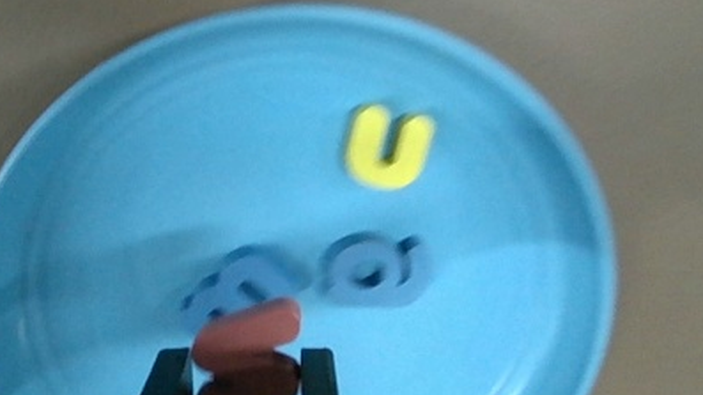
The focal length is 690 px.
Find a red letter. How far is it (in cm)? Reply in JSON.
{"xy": [247, 376], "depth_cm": 13.9}
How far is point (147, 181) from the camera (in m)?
0.210
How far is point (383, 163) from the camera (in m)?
0.210
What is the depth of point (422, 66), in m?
0.197
